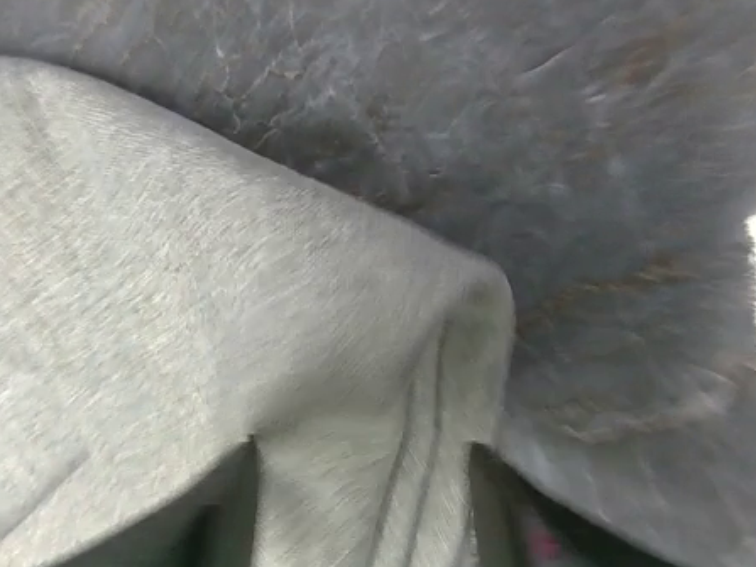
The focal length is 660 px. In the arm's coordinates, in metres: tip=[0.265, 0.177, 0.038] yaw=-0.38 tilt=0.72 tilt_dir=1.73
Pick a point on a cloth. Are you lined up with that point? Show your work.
Cloth: pixel (92, 295)
Spot straight below the gripper: (393, 432)
Error right in the image ~ -0.097 m
Error up in the image ~ 0.029 m
Image right, in the arm's axes = (cos(yaw), sin(yaw)) = (cos(-0.38), sin(-0.38)) = (0.929, -0.371)
Image up, in the arm's axes = (-sin(yaw), cos(yaw)) = (0.371, 0.929)
Move = error right * image right + error up * image up = -0.097 * (0.929, -0.371) + 0.029 * (0.371, 0.929) = (-0.079, 0.063) m
New position = tip + move = (0.265, 0.177) + (-0.079, 0.063) = (0.186, 0.240) m
Length of the move = sqrt((-0.079)**2 + 0.063**2) = 0.101 m
Lined up (within 0.02 m)? 0.101 >= 0.02, so no
